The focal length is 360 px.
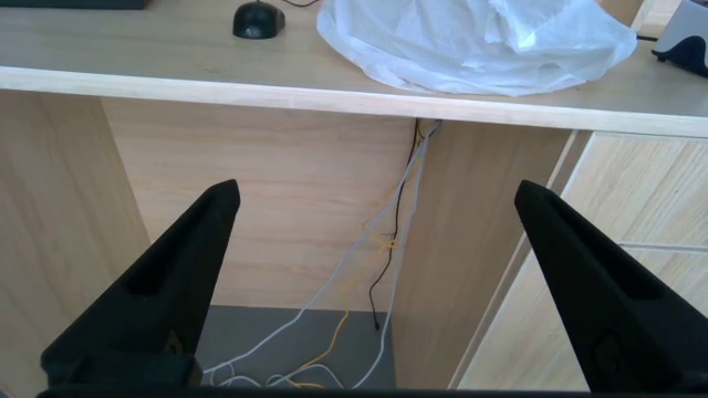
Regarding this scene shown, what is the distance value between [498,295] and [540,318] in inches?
2.58

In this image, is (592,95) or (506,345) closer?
(592,95)

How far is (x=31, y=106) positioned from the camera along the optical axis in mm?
607

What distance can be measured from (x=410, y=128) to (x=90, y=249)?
0.745 meters

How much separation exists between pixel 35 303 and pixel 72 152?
28.9cm

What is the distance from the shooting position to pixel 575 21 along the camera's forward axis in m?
0.234

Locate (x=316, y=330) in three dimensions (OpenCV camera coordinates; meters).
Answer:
(-0.097, 0.399, 1.140)

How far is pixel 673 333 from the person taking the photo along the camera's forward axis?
0.070 meters

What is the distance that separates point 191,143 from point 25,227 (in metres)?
0.349

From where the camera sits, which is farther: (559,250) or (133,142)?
(133,142)

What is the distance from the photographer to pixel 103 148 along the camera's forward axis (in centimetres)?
79.7

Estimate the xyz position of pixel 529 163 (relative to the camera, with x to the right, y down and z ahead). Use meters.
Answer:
(0.202, -0.046, 0.395)

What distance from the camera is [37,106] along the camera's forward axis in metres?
0.617

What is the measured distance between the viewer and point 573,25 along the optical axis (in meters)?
0.230

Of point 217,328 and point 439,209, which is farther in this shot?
point 217,328

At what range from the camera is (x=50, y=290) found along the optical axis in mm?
670

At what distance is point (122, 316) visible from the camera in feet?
0.237

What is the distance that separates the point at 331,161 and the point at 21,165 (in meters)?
0.572

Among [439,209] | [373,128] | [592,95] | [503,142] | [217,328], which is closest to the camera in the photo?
[592,95]

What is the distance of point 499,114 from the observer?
0.280 meters

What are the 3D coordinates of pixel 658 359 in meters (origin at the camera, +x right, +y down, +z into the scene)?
(0.060, 0.030, 0.067)

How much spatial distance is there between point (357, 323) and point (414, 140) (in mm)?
639

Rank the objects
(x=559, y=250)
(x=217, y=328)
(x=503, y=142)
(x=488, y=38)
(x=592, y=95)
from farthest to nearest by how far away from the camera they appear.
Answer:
(x=217, y=328) → (x=503, y=142) → (x=592, y=95) → (x=488, y=38) → (x=559, y=250)
